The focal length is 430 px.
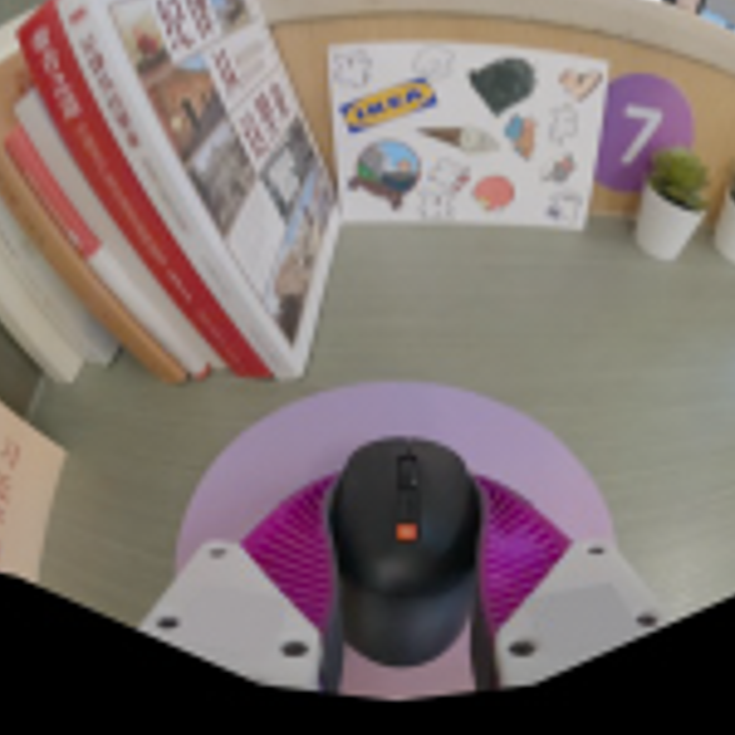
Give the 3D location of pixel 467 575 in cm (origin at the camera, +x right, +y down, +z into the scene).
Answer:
(3.0, 6.6, 12.0)

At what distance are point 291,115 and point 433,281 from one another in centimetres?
16.1

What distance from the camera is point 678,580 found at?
6.58 inches

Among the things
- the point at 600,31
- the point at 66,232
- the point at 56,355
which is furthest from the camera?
the point at 56,355

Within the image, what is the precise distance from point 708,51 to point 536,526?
1.207 ft

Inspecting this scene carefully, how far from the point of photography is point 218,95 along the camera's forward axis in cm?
17.9

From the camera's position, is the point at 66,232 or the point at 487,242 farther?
the point at 487,242

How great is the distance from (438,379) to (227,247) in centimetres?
14.4

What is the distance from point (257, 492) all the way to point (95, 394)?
6.17 inches

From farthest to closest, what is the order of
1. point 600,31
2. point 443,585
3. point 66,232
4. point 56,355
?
point 56,355, point 600,31, point 66,232, point 443,585

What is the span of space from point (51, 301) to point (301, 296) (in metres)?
0.180

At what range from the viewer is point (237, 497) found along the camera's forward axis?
0.222 meters

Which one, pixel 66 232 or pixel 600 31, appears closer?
pixel 66 232

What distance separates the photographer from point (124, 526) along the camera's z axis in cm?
21.8

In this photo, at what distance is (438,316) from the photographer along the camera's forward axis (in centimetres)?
28.6

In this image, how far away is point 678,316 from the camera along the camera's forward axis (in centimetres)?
26.5

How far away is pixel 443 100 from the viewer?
0.263 meters

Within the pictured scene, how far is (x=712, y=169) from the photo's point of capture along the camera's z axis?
26.7 centimetres

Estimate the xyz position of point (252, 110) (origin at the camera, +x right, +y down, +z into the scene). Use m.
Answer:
(-0.071, -0.148, 0.213)

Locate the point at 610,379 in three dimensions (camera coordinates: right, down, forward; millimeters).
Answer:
(155, 12, 245)

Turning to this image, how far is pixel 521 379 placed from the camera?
0.253 metres

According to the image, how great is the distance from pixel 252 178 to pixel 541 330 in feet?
0.678

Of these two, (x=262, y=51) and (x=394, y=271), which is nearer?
(x=262, y=51)
